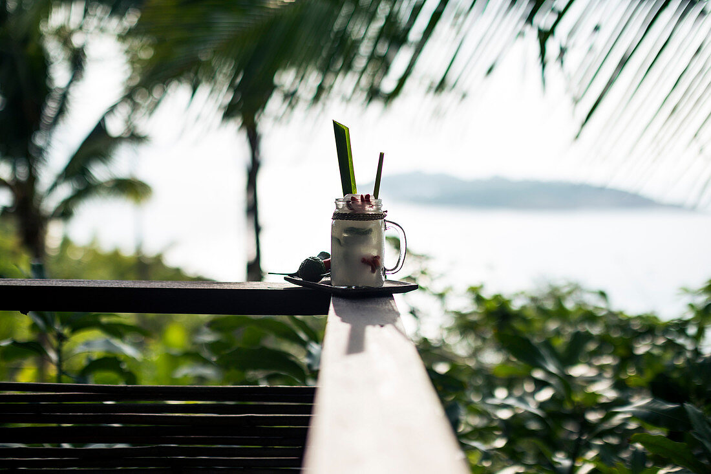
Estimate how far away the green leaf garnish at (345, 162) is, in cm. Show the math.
Edge pixels: (340, 123), (350, 193)
True size ~ 12.5 cm
Apparent size = sqrt((350 - 340)**2 + (193 - 123)**2) = 71 px
Focal length ~ 510 px
Distance from the camera = focal length * true size / apparent size = 510 * 12.5 / 71 = 89.8 cm
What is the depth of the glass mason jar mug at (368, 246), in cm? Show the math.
Edge pixels: (368, 193), (368, 286)
True size ~ 15.9 cm
Apparent size = 286 - 193 = 93 px
Distance from the camera = focal length * true size / apparent size = 510 * 15.9 / 93 = 87.2 cm
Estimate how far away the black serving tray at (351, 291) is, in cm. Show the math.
Edge pixels: (285, 280), (418, 285)
True size ~ 23.4 cm
Apparent size = sqrt((418 - 285)**2 + (285 - 280)**2) = 133 px
Distance from the camera = focal length * true size / apparent size = 510 * 23.4 / 133 = 89.7 cm
